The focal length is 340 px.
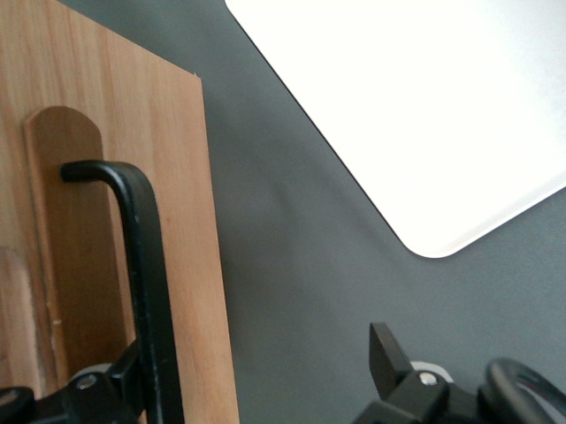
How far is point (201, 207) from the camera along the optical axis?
0.226m

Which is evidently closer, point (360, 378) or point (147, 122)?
point (147, 122)

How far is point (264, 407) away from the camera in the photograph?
1.390 feet

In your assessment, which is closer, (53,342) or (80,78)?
(53,342)

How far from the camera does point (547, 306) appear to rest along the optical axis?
31.2cm

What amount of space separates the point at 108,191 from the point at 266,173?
25.4 cm

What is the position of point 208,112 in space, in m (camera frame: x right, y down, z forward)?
(-0.096, -0.121, 0.412)

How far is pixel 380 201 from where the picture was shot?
1.148 ft

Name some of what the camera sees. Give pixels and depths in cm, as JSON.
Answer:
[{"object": "handle", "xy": [142, 265], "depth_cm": 11.4}]

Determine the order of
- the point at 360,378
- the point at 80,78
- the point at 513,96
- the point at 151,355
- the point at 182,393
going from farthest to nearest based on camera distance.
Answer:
the point at 360,378, the point at 513,96, the point at 182,393, the point at 80,78, the point at 151,355

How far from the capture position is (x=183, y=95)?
221mm

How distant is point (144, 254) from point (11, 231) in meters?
0.048

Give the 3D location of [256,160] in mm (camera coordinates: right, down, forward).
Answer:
(-35, -61, 396)

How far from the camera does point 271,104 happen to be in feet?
1.258

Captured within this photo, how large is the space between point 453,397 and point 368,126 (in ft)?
0.962

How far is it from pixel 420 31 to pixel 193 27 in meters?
0.259

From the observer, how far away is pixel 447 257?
13.28 inches

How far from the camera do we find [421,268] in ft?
1.137
